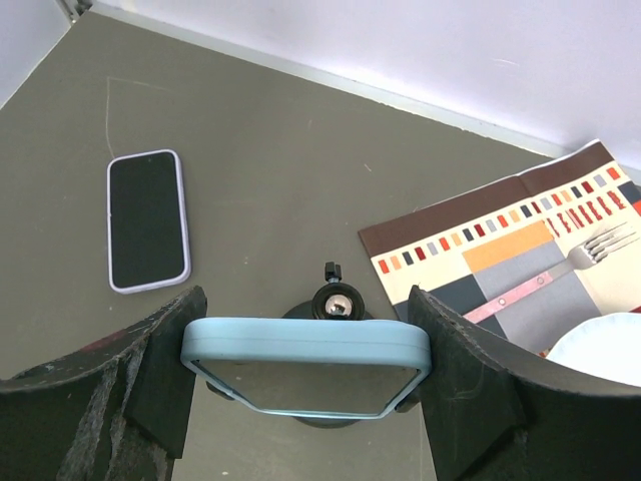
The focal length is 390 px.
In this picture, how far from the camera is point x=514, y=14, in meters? 0.360 m
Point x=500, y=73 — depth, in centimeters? 41.6 cm
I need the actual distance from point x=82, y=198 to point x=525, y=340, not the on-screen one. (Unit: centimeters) 46.8 cm
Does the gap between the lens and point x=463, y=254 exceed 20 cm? yep
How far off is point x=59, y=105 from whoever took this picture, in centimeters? 45.5 cm
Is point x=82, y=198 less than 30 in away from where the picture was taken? yep
